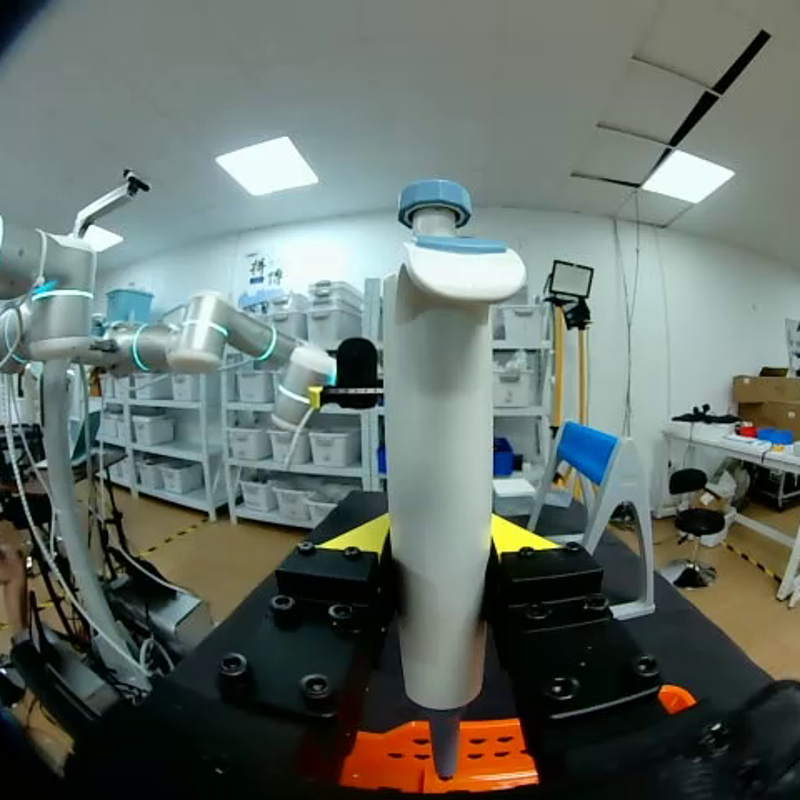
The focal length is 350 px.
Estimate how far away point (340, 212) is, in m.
2.775
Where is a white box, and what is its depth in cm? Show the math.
Location: (337, 449)
Endpoints: (310, 448), (359, 448)
Apparent span = 359 − 310 = 49 px
Real span ≈ 33.7 cm
Distance = focal length × real span / apparent span = 350 × 33.7 / 49 = 240.7 cm
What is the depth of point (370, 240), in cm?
276.8
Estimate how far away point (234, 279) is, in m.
2.830
